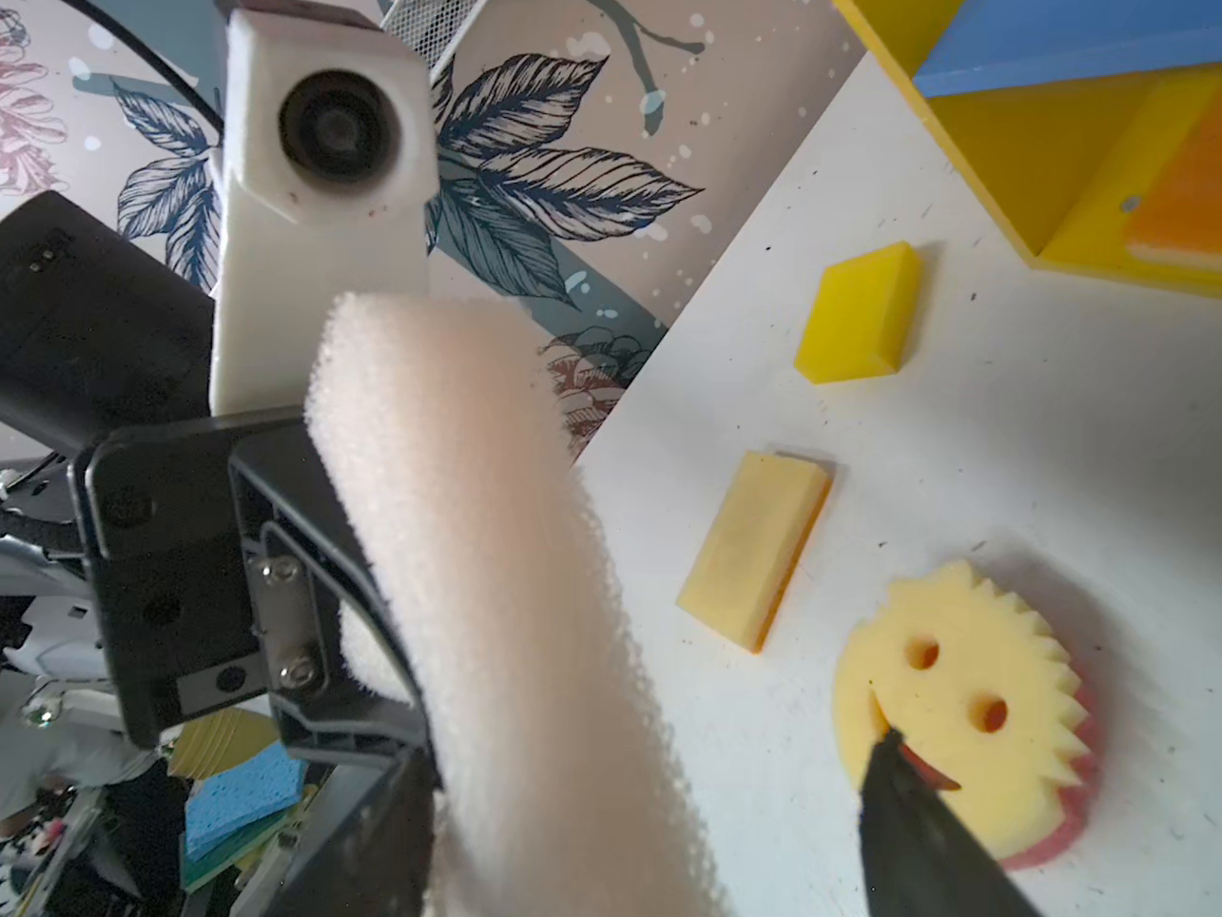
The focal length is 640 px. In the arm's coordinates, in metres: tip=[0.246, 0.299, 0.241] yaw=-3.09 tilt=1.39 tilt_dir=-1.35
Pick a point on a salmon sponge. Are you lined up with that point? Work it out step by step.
Salmon sponge: at (573, 895)
Going straight down, the gripper lands at: (644, 775)
Gap right in the picture: about 0.002 m
Gap up in the picture: about -0.017 m
Picture right, in the arm's axes = (cos(yaw), sin(yaw)) = (cos(-3.09), sin(-3.09)) = (-0.999, -0.052)
Picture up, in the arm's axes = (-sin(yaw), cos(yaw)) = (0.052, -0.999)
Move = gap right * picture right + gap up * picture up = 0.002 * (-0.999, -0.052) + (-0.017) * (0.052, -0.999) = (-0.003, 0.017) m
Goal = tip + move = (0.246, 0.299) + (-0.003, 0.017) = (0.243, 0.316) m
Length of the move = sqrt((-0.003)^2 + 0.017^2) = 0.017 m
Lined up (within 0.02 m)? 0.017 < 0.02, so yes
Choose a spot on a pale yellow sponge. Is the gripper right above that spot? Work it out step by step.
Pale yellow sponge: at (954, 669)
Going straight down, the gripper lands at: (644, 775)
Gap right in the picture: about -0.011 m (as if seen from straight overhead; perspective puts the point's pixel right of the landing spot)
Gap up in the picture: about 0.095 m
Picture right, in the arm's axes = (cos(yaw), sin(yaw)) = (cos(-3.09), sin(-3.09)) = (-0.999, -0.052)
Picture up, in the arm's axes = (-sin(yaw), cos(yaw)) = (0.052, -0.999)
Move = gap right * picture right + gap up * picture up = -0.011 * (-0.999, -0.052) + 0.095 * (0.052, -0.999) = (0.016, -0.094) m
Goal = tip + move = (0.246, 0.299) + (0.016, -0.094) = (0.262, 0.205) m
Length of the move = sqrt(0.016^2 + (-0.094)^2) = 0.095 m
Lined up (within 0.02 m)? 0.095 >= 0.02, so no
